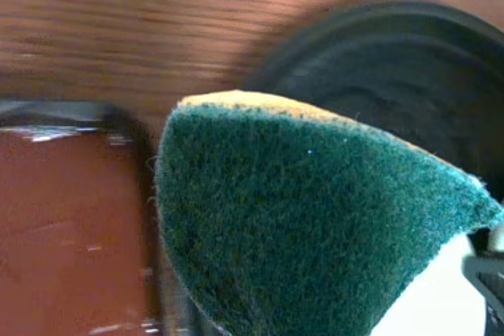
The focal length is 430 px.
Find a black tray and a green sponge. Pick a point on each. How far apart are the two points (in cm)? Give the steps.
Black tray: pixel (403, 64), depth ~ 29.6 cm
Green sponge: pixel (312, 210), depth ~ 7.7 cm
Offset across the image ~ 12.8 cm
Depth offset = 29.6 - 7.7 = 21.9 cm
Straight-line distance = sqrt(offset across the image**2 + depth offset**2) = sqrt(12.8**2 + 21.9**2) = 25.4 cm
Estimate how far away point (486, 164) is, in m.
0.332
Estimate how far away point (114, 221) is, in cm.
22.3
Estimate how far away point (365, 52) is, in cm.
28.4
